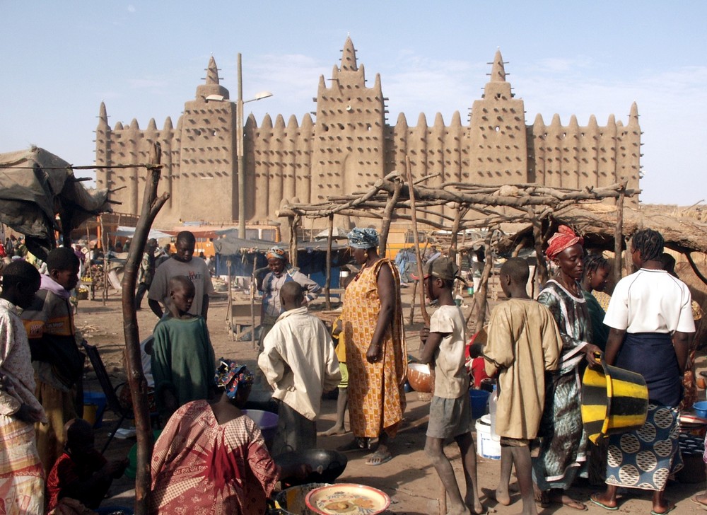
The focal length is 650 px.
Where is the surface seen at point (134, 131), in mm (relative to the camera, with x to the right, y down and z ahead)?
(-15647, -8974, 46312)

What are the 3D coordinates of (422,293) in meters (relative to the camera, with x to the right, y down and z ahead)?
(0.56, 0.30, 5.26)

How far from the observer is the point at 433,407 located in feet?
13.1

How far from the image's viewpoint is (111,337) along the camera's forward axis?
11.5 metres

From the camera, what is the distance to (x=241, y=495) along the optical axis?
2.93 m

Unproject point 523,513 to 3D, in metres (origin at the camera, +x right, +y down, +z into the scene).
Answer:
(0.98, 1.47, 3.72)

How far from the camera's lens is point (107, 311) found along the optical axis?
15.5 m

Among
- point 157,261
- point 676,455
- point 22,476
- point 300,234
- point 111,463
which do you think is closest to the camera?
point 22,476

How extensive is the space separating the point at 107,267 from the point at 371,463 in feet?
49.6

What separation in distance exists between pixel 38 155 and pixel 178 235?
1.42 metres

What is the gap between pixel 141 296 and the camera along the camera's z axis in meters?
12.3

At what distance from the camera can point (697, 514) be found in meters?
4.02

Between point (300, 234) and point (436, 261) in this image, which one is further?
point (300, 234)

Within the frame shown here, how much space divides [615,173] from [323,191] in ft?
62.0

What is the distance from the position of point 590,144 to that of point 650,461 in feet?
135

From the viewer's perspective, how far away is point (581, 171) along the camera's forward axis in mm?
42219

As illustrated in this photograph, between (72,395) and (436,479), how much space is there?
8.38ft

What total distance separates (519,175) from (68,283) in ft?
130

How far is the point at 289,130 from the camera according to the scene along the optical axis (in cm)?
4419

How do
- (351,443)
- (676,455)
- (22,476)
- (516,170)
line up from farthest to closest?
(516,170)
(351,443)
(676,455)
(22,476)

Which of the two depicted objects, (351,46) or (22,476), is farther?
(351,46)

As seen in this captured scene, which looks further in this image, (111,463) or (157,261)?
(157,261)

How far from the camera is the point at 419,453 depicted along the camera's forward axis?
5.22m
